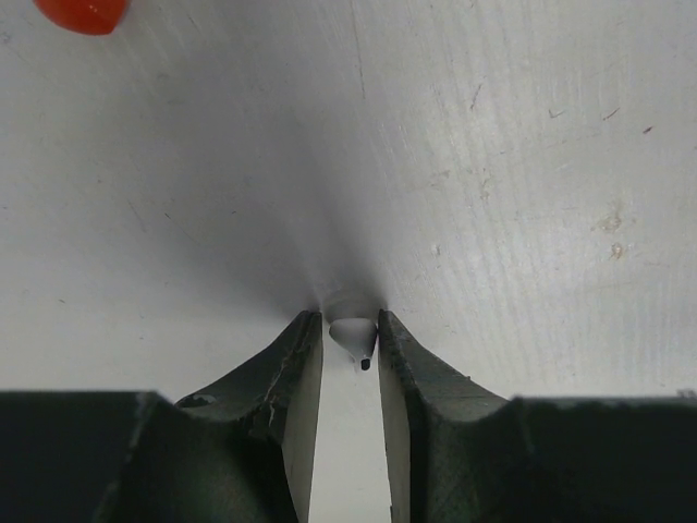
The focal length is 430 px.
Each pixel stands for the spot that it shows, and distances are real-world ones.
I'd like to know the distance between the spot at (610,472) and the spot at (356,496). 24.4cm.
Tell me the distance from the camera to the spot at (335,506). 25.2cm.
quick q: the spot at (356,496) under 12cm from the cam? True or false? False.
Let me know the depth of the spot at (138,34). 9.3cm.
Looking at this photo, what's the depth of the spot at (610,472)? 3.0cm.
If you measured from the camera, would the spot at (341,193) or the spot at (131,291) be closer? The spot at (341,193).
